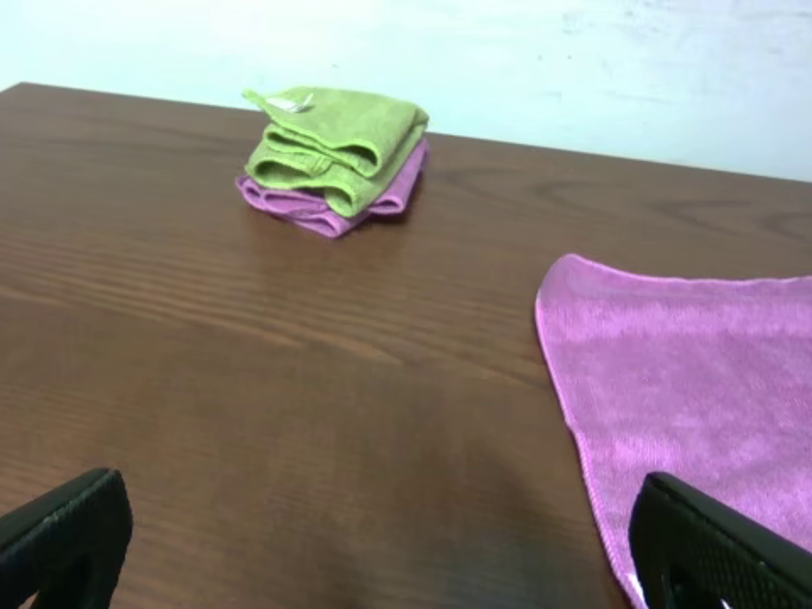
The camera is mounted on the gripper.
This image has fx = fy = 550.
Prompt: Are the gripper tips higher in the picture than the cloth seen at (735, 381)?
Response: no

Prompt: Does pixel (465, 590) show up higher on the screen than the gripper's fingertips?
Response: no

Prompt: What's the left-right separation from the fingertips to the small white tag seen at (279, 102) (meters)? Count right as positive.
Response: -0.079

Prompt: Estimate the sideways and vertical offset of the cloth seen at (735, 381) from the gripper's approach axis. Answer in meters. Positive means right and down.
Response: (0.220, 0.116)

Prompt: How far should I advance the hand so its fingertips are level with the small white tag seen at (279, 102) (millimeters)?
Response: 403

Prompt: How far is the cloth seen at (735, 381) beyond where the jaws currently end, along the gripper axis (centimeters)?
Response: 20.9

